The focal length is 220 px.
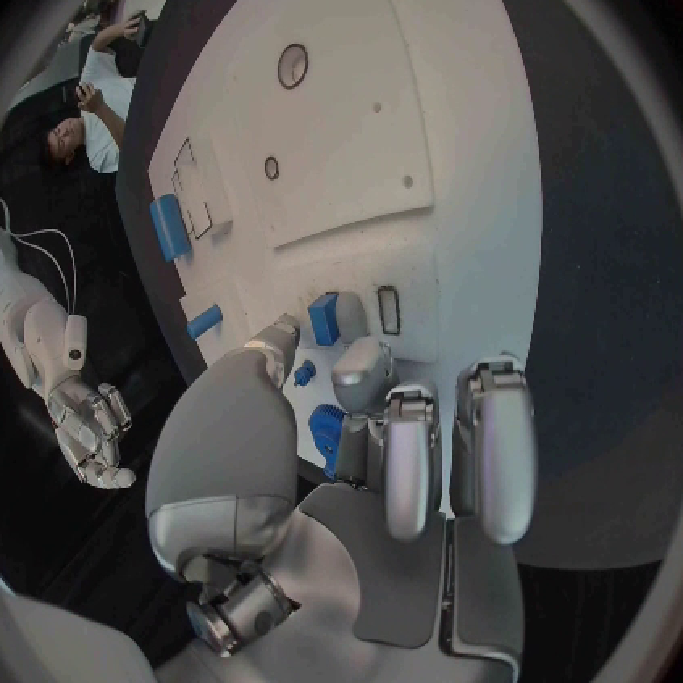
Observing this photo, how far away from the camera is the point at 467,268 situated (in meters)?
0.098

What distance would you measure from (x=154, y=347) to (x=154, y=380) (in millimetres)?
135

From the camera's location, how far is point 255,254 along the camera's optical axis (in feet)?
0.545

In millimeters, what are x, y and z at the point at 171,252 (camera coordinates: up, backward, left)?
(82, -190, 184)

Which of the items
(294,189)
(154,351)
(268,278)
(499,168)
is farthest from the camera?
(154,351)

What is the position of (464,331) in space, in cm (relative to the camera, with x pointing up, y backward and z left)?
(0.5, -11.2, -6.8)

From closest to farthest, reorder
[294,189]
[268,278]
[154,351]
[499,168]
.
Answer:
[499,168] < [294,189] < [268,278] < [154,351]

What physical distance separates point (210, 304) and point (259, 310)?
0.076 m

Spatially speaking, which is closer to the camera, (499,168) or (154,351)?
(499,168)

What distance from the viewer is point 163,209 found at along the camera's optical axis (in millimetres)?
173

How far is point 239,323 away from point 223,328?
3.2 centimetres

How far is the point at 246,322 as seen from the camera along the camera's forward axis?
213 millimetres

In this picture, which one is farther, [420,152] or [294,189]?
[294,189]

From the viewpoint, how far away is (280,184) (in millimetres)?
121

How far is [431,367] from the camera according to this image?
0.131 m

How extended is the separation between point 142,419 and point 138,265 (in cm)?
78.3

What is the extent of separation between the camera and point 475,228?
88mm

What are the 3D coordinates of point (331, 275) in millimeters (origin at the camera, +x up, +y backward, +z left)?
(32, -132, 6)

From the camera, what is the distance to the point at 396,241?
110 millimetres

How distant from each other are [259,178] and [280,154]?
23 mm

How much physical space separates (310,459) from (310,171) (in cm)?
26.2

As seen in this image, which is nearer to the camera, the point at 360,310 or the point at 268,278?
the point at 360,310

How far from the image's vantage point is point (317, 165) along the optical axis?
0.344 ft
